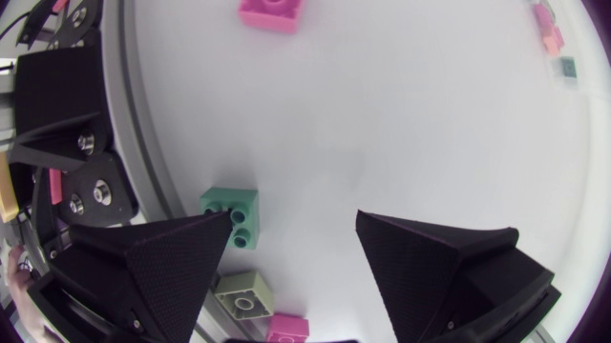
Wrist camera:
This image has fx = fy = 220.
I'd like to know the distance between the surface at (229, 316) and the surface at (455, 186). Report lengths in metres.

That's roughly 0.199 m.

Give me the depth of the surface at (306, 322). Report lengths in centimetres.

Depth: 14.6 cm.

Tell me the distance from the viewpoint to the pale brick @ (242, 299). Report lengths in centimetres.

It's 12.9 cm away.

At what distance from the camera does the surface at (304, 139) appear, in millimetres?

Approximately 124 mm.

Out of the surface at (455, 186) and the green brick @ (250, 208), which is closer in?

The green brick @ (250, 208) sits closer.

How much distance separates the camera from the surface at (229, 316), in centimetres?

Approximately 12.9 cm.

